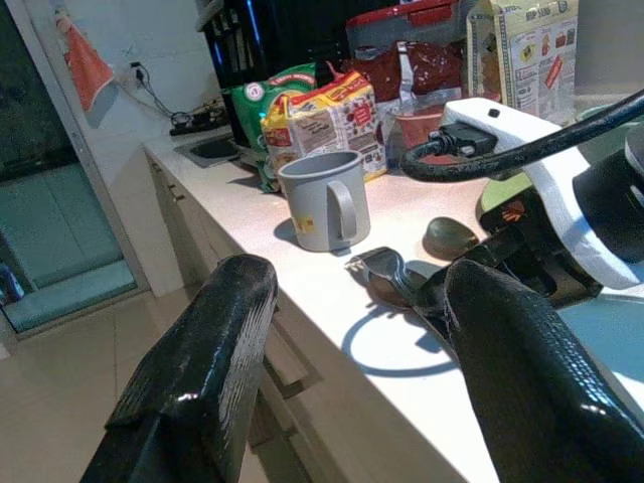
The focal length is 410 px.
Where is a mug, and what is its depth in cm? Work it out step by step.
Location: (323, 185)
Edges: (290, 207), (365, 196)
Size in the image = √((365 − 290)² + (207 − 196)²) = 76 px
True size ≈ 7.3 cm
Distance from the camera = focal length × true size / size in the image = 410 × 7.3 / 76 = 39.4 cm
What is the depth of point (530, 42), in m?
0.519
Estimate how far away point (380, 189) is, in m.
0.531
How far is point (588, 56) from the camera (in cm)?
59.3
